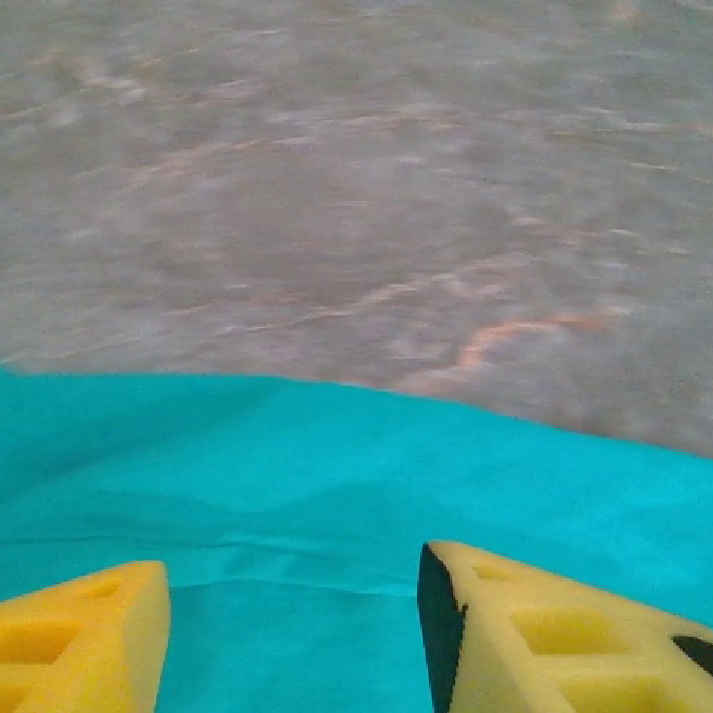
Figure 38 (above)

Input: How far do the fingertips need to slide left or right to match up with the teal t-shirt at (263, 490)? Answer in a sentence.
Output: The side offset from the fingertips to the teal t-shirt at (263, 490) works out to 10 millimetres to the left.
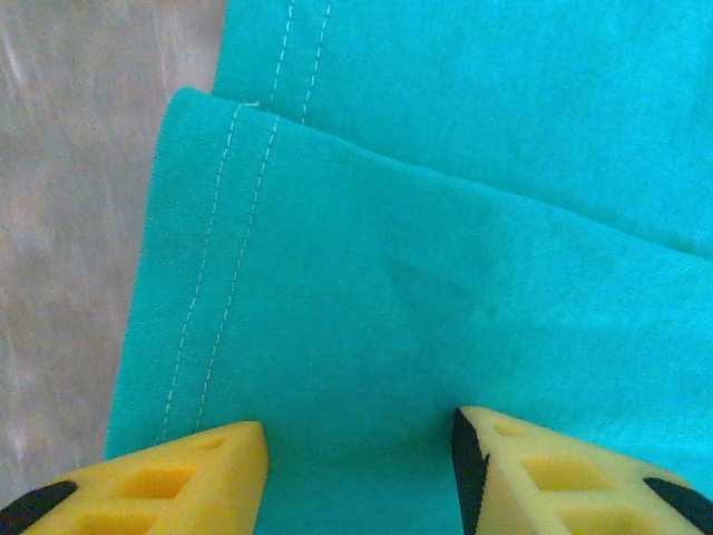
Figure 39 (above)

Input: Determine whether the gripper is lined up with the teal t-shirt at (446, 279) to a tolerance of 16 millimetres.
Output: No.
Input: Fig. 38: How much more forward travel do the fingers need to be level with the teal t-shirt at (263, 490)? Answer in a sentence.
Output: The forward distance from the fingertips along the gripper's axis to the teal t-shirt at (263, 490) is 89 millimetres.
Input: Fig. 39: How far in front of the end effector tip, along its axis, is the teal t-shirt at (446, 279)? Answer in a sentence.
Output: Measured along the approach axis, the fingertips are short of the teal t-shirt at (446, 279) by 12 millimetres.
